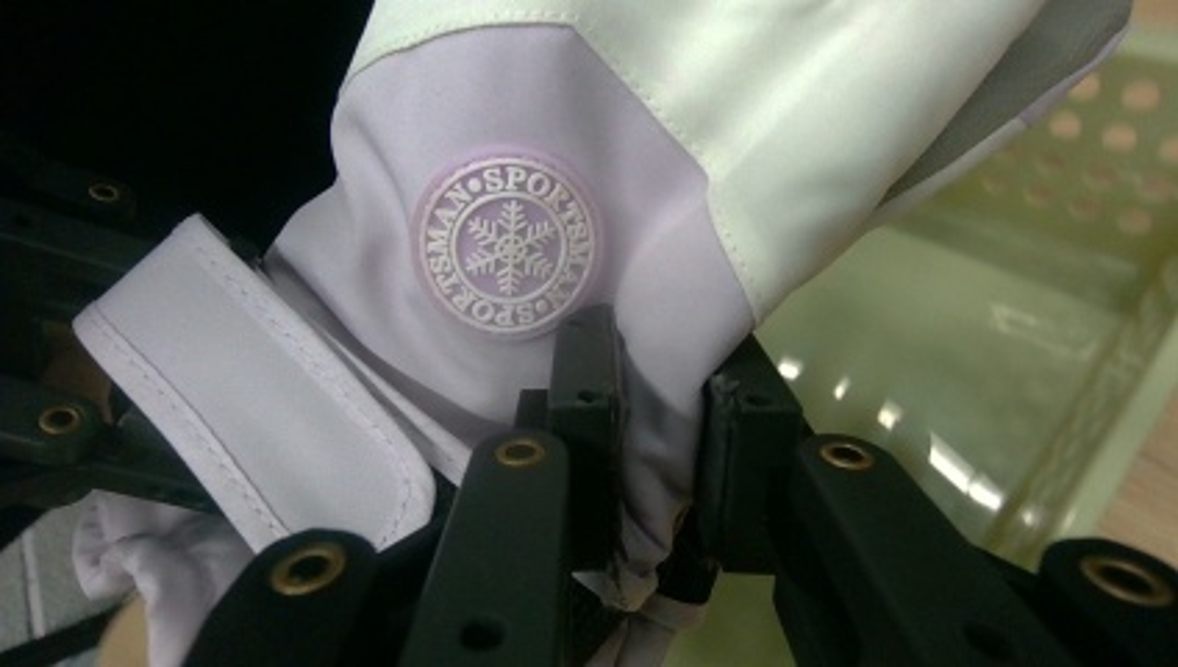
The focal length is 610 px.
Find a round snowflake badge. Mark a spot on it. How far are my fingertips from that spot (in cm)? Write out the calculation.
Where the fingertips would meet: at (635, 368), depth ≈ 11.2 cm
Round snowflake badge: at (504, 218), depth ≈ 8.9 cm
Forward = object depth - fingertip depth = 8.9 - 11.2 = -2.3 cm
Right of the fingertips ≈ -2.1 cm
Down from the fingertips ≈ -2.3 cm
Total distance = √(forward² + right² + down²) = √((-2.3)² + (-2.1)² + (-2.3)²) = 3.9 cm
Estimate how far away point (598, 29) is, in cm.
8.4
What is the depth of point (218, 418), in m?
0.09
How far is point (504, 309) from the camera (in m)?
0.09
